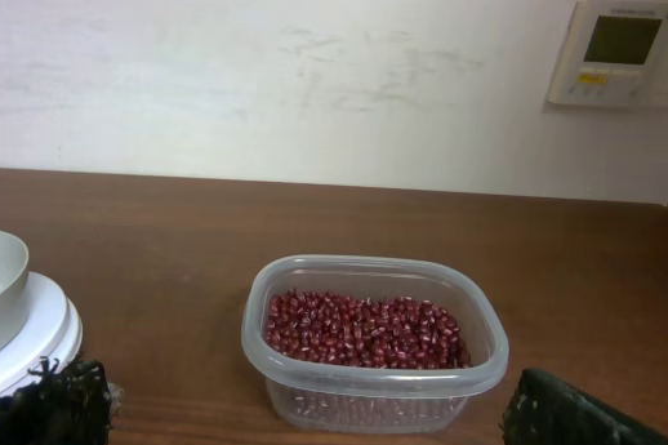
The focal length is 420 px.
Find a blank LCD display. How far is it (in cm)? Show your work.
Position in the image: (623, 36)
Opposite edges: (591, 38), (652, 42)
Size in pixels = √((652 - 591)² + (42 - 38)²) = 61 px
Physical size ≈ 8.0 cm
Distance = focal length · physical size / size in pixels = 420 · 8.0 / 61 = 55.1 cm
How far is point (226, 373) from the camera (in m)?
0.310
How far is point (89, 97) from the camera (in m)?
0.567
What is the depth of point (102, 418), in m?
0.092
